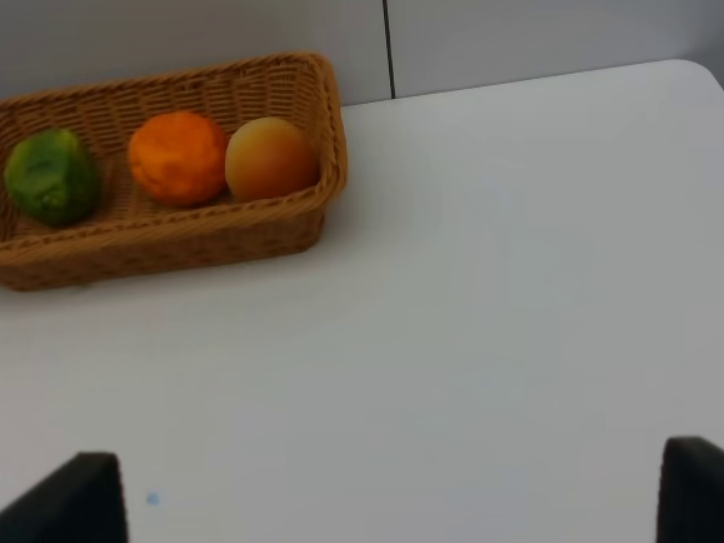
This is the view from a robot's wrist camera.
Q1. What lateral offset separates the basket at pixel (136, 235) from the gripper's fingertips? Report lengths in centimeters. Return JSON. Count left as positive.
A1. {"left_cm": 15.1}

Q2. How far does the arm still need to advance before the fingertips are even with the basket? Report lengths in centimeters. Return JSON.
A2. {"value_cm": 36.7}

